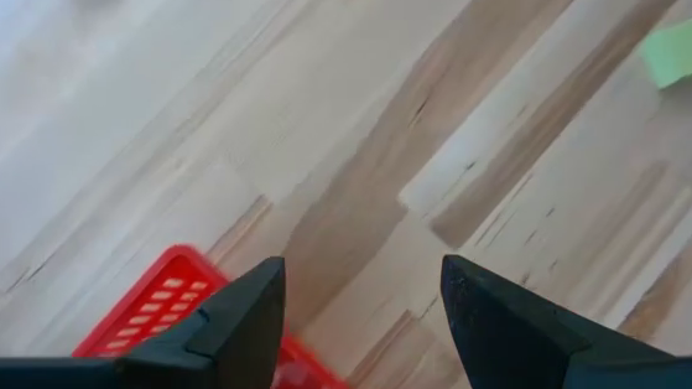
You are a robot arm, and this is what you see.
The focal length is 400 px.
estimated 3D distance, point 55,8 to point 62,88 (inches) ... 2
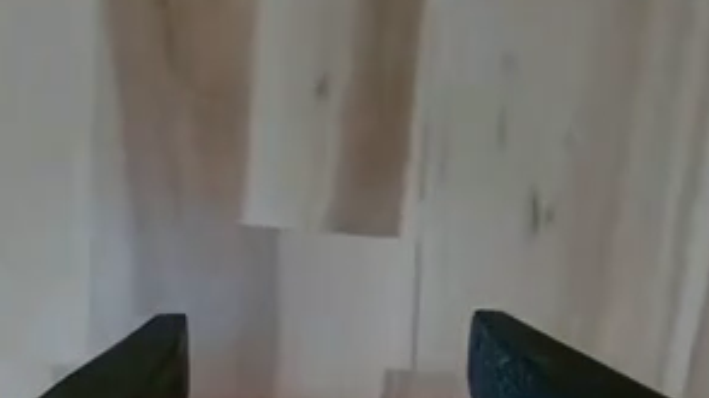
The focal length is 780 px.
estimated 3D distance, point 293,129 to point 686,148 (inches) ... 4
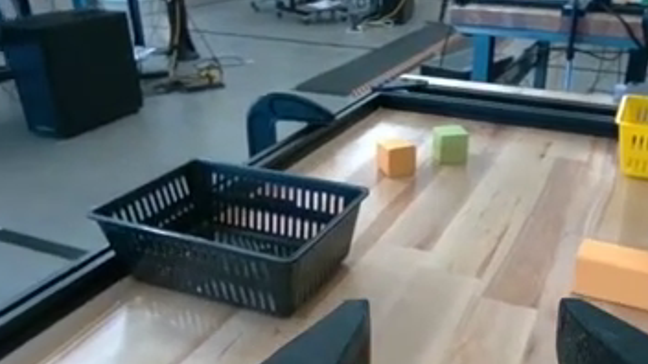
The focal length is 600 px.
estimated 3D distance, point 286,63 to point 118,113 (inches) ... 65
